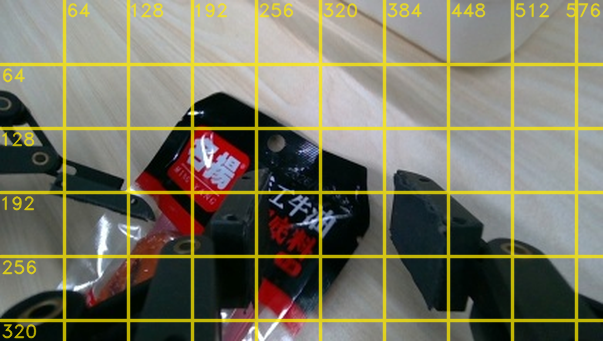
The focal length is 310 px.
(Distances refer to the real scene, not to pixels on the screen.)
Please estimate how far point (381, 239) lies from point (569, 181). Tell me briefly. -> My estimate is 7.2 cm.
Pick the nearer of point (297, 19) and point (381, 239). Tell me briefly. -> Point (381, 239), I think.
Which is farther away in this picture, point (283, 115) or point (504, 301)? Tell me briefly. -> Point (283, 115), by depth.
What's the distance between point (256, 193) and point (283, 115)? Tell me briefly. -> Around 8.0 cm.
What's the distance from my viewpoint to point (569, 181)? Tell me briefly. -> The camera is 11.4 cm from point (569, 181).
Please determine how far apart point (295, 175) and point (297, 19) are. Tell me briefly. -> 9.3 cm or so.
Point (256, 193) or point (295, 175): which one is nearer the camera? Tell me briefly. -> Point (256, 193) is closer.
